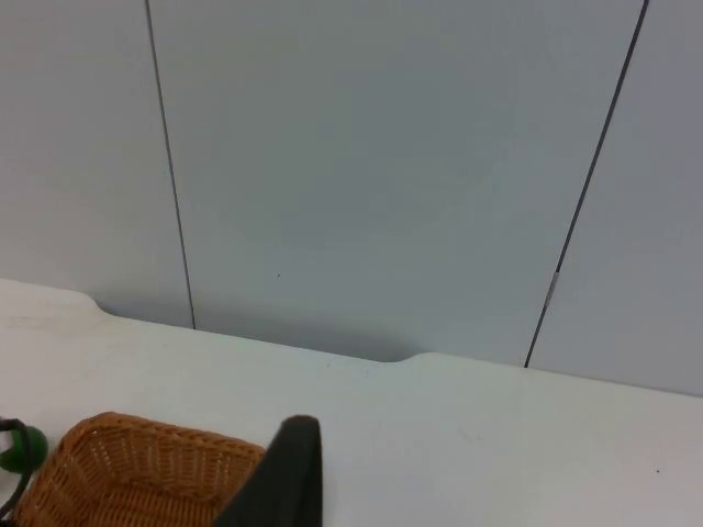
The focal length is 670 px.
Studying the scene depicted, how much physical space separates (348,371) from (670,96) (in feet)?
1.389

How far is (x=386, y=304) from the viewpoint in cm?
75.5

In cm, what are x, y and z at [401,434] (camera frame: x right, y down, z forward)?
(5.4, 15.8, 69.9)

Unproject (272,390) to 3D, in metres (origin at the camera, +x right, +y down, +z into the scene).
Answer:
(-0.085, 0.119, 0.737)

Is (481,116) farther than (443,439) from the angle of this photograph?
No

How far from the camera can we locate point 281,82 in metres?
0.603

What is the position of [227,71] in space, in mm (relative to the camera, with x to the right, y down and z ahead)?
(-110, -190, 608)

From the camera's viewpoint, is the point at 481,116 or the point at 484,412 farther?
the point at 484,412

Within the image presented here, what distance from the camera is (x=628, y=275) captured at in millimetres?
661

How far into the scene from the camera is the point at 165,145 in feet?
2.218

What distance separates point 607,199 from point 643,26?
6.10 inches

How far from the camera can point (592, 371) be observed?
759 millimetres

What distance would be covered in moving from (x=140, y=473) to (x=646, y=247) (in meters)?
0.519

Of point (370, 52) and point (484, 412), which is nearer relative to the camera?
point (370, 52)

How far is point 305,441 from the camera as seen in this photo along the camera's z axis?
0.102 meters

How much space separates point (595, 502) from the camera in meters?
0.647

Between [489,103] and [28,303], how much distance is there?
0.599 metres

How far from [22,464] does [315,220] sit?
362 mm

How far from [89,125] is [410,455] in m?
0.463

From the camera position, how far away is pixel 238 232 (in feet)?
2.395

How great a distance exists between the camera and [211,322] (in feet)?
2.739
